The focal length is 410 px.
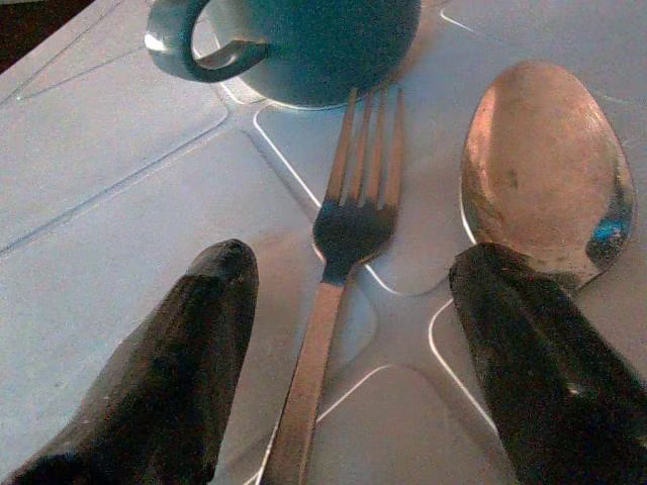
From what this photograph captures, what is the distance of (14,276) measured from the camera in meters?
0.118

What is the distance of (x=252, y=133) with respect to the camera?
146mm

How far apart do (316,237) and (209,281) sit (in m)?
0.043

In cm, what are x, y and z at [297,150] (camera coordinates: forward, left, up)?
(13.7, 0.8, 2.9)

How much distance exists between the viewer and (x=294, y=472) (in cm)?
7.9

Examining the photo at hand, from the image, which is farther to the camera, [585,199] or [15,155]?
[15,155]

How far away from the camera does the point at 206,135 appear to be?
0.150 metres

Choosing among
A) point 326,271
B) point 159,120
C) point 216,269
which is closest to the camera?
point 216,269

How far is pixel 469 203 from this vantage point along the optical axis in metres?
0.106

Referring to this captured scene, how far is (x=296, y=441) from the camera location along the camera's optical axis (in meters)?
0.082

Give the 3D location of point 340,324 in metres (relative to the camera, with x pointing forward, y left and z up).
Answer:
(0.100, -0.004, -0.022)

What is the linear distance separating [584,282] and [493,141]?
4.2cm

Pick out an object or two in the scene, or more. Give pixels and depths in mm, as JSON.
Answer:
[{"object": "fork", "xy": [339, 292], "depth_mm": 102}, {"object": "spoon", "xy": [546, 171], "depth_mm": 103}]

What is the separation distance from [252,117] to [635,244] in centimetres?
12.6

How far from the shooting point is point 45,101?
19.3 cm

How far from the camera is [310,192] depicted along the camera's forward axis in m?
0.125

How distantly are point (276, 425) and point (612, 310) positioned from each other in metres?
0.078

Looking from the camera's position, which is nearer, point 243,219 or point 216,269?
point 216,269
